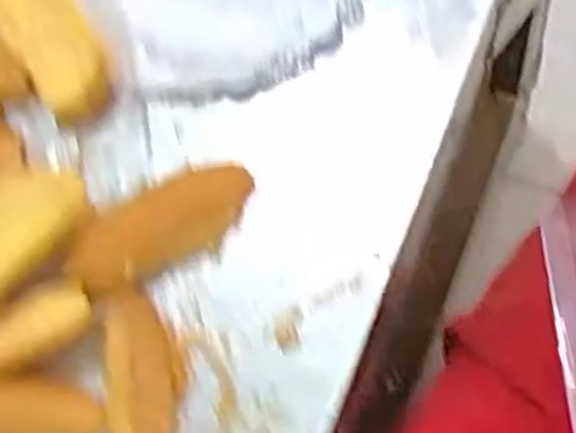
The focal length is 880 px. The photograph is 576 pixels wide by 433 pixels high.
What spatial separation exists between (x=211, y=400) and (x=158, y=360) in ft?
0.10

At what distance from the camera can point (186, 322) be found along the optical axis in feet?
1.36

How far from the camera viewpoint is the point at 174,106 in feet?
1.47

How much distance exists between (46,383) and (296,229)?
0.13 metres

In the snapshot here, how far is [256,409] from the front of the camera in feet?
1.31

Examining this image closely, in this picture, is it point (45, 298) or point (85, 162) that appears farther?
point (85, 162)

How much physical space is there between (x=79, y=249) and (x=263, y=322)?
91mm

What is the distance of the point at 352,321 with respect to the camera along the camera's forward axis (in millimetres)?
400

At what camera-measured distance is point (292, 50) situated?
0.44m

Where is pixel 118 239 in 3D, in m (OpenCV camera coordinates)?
(-0.078, 0.011, 0.418)

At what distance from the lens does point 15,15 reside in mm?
447

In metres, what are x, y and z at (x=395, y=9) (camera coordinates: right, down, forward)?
(0.056, -0.109, 0.459)

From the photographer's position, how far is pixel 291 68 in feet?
1.46

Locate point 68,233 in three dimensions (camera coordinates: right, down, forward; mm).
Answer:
(-100, 8, 416)

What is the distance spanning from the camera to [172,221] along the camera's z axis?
421 millimetres

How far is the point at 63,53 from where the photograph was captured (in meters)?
0.45

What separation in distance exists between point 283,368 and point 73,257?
0.11 m

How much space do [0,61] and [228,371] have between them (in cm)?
20.7

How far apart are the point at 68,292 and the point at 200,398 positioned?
77 millimetres

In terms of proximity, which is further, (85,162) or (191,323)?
(85,162)
